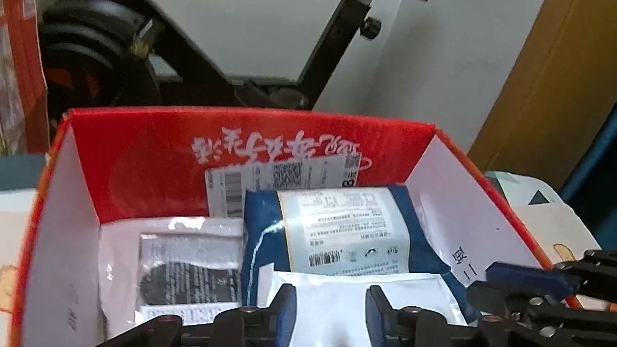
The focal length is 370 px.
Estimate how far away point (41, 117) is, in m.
0.526
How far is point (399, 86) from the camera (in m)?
1.011
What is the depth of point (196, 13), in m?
0.857
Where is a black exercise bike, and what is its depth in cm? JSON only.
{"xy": [99, 35], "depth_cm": 57.4}
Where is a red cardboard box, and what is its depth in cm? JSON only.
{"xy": [118, 164], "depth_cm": 22.8}
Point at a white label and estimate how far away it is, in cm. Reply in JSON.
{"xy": [350, 232], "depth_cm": 26.0}
